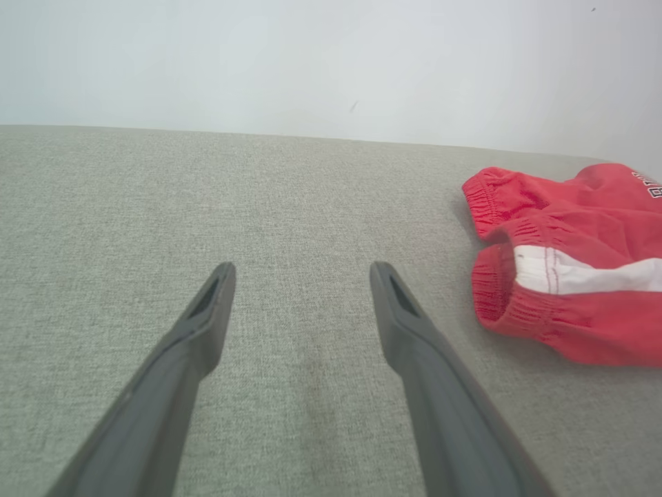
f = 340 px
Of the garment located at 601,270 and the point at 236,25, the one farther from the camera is the point at 236,25.
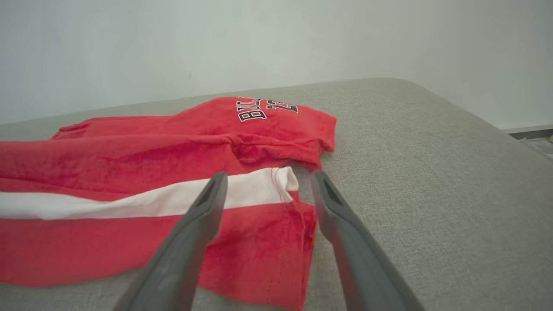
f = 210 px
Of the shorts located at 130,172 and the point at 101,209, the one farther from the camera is the shorts located at 130,172.
